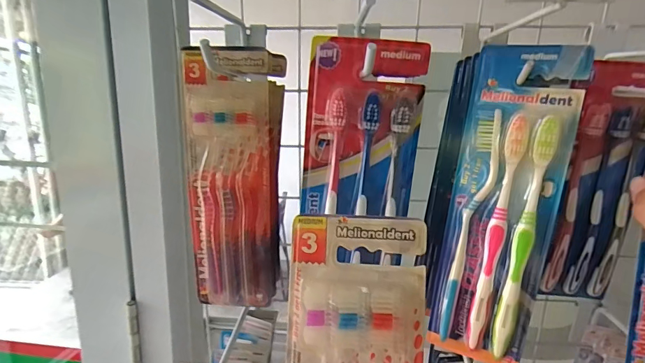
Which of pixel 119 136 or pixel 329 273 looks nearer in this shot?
pixel 329 273

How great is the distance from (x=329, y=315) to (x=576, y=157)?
31.2 cm

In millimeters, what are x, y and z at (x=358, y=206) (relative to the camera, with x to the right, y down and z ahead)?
(27, 20, 312)

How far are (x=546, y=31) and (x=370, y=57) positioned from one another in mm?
229

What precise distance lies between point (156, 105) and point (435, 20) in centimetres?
30.2

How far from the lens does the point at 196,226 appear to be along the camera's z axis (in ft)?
1.184

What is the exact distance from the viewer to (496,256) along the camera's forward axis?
11.90 inches

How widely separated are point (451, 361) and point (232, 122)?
1.048 feet

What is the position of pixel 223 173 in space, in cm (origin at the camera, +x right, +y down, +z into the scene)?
(-8.4, -0.6, 34.1)

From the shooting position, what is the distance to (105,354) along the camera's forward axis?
0.569m

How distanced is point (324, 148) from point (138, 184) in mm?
275

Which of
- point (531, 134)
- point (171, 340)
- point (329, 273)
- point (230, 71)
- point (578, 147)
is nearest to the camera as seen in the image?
point (329, 273)

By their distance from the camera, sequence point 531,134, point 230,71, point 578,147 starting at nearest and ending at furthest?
point 531,134, point 230,71, point 578,147

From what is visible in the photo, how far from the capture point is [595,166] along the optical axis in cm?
38.7

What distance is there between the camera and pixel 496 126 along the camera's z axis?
0.973ft

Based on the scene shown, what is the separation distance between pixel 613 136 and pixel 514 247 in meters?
0.169

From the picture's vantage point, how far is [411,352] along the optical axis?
0.204 m

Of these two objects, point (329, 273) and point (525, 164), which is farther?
point (525, 164)

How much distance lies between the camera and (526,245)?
11.41 inches

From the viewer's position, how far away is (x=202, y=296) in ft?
1.249

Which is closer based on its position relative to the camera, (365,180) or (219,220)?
(365,180)

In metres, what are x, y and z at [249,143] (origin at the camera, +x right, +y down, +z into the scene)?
(-0.061, -0.031, 0.338)

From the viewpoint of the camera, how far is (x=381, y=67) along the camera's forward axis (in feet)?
0.977
